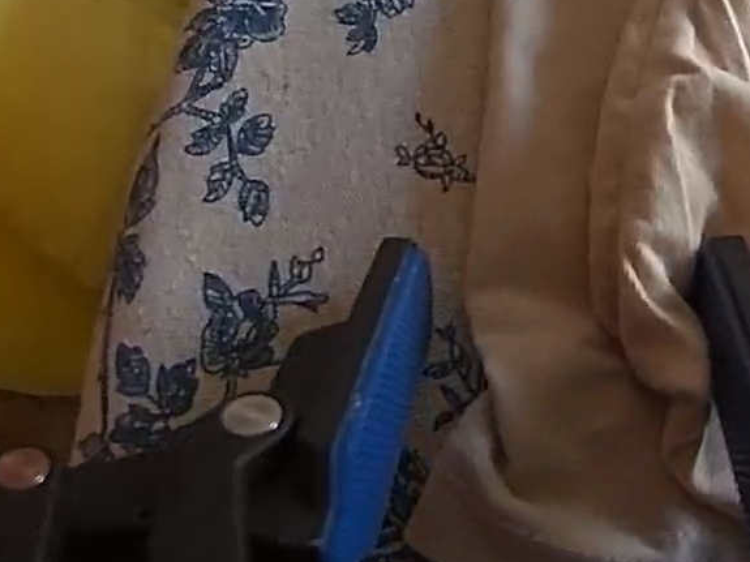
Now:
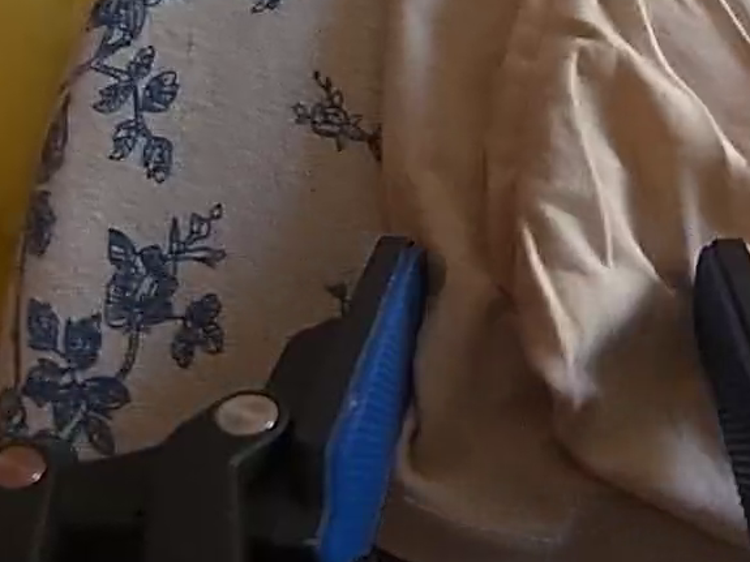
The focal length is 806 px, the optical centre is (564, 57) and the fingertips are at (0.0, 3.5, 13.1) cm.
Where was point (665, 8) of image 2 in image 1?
out of view
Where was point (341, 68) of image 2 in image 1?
[443, 109]
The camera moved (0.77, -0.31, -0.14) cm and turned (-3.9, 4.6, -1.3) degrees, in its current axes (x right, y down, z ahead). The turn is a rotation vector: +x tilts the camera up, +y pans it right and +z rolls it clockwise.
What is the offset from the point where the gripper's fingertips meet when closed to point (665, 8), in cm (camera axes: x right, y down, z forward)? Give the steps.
In image 1: out of view, so can't triangulate
Estimated depth: about 14.3 cm
Right of the camera = (x - centre x) * depth / focal length = (665 - 564) * 14.3 / 806 = 1.8 cm
Down from the camera = (y - centre y) * depth / focal length = (8 - 57) * 14.3 / 806 = -0.9 cm
Offset = (right, down, depth) - fingertips = (1.8, -0.9, 14.3) - (0.0, 3.5, 13.1) = (1.8, -4.4, 1.2) cm
Between the fingers? no
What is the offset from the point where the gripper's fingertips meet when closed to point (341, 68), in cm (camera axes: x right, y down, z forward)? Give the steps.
In image 1: (443, 109)
Lens distortion: too large to triangulate
Estimated depth: about 15.0 cm
Right of the camera = (x - centre x) * depth / focal length = (341 - 564) * 15.0 / 806 = -4.2 cm
Down from the camera = (y - centre y) * depth / focal length = (68 - 57) * 15.0 / 806 = 0.2 cm
Offset = (right, down, depth) - fingertips = (-4.2, 0.2, 15.0) - (0.0, 3.5, 13.1) = (-4.2, -3.3, 1.9) cm
Between the fingers? no
